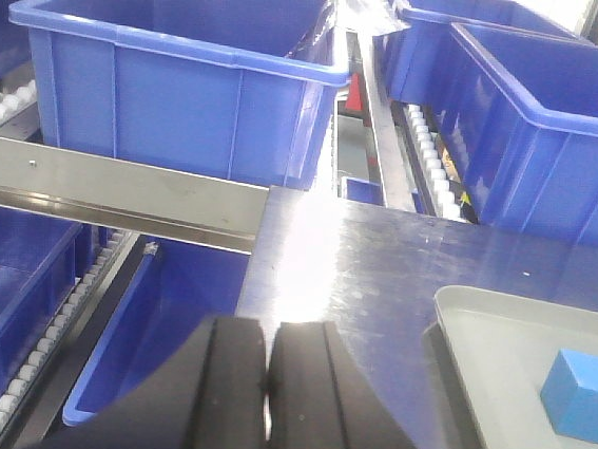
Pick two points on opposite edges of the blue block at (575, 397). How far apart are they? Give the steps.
True size ≈ 4.8 cm
Edges: (575, 351), (575, 437)
Size in the image = 437 − 351 = 86 px
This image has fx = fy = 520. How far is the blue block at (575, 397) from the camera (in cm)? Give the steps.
Distance from the camera = focal length × true size / size in the image = 520 × 4.8 / 86 = 29.0 cm
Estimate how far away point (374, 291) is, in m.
0.42
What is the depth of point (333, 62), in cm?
54.6
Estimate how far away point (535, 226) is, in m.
0.60
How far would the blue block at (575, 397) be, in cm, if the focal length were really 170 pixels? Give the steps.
Distance from the camera = focal length × true size / size in the image = 170 × 4.8 / 86 = 9.5 cm
